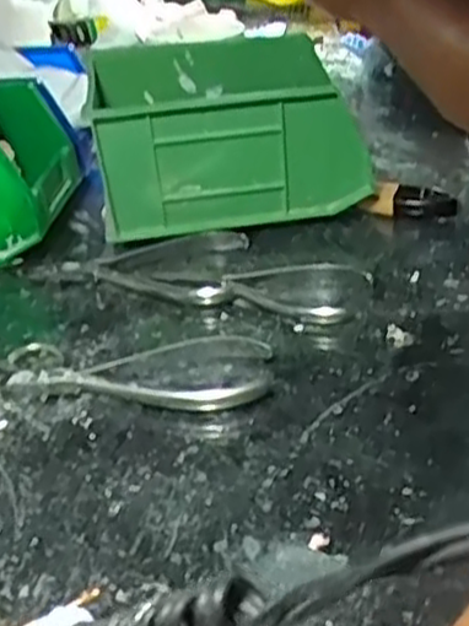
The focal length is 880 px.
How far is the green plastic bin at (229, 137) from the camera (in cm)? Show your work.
Edges: (96, 153), (354, 120)
Physical size across the line of sight ≈ 17.0 cm
Size in pixels = √((354 − 96)² + (153 − 120)²) = 260 px
Distance = focal length × physical size / size in pixels = 880 × 17.0 / 260 = 57.5 cm
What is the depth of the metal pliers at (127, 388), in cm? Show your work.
Edges: (7, 380), (273, 380)
Physical size across the line of sight ≈ 13.1 cm
Size in pixels = 273 − 7 = 266 px
Distance = focal length × physical size / size in pixels = 880 × 13.1 / 266 = 43.3 cm
